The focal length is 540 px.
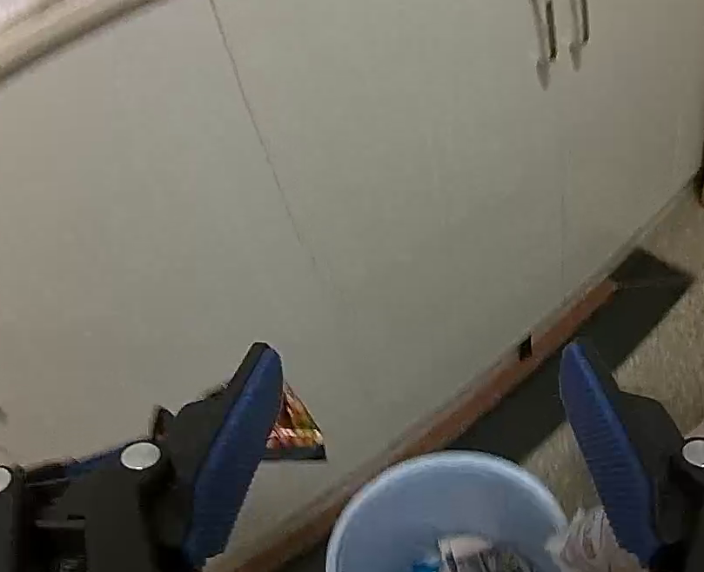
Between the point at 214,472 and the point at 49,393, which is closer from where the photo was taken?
the point at 214,472

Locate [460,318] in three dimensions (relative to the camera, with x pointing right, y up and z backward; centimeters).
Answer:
(14.9, -4.6, -73.4)

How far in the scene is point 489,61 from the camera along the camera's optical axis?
0.529 m

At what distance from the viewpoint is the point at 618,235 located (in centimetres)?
89.6

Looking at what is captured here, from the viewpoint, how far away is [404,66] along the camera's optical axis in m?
0.477

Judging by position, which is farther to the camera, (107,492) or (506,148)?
(506,148)

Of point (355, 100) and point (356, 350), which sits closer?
point (355, 100)

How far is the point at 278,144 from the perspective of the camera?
1.486 ft

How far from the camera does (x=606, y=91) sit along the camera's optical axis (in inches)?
26.32

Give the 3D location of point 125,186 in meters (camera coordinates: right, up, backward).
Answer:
(-0.182, 0.074, -0.396)

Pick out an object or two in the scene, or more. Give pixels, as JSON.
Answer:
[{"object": "held wrapper", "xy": [298, 431]}]

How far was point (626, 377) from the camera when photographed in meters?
0.831

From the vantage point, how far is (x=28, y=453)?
460 mm

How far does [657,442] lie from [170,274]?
17.19 inches

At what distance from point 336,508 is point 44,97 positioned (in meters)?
0.709

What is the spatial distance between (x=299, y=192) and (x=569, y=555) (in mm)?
394

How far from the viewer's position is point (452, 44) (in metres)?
0.492

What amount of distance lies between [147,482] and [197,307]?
430 millimetres
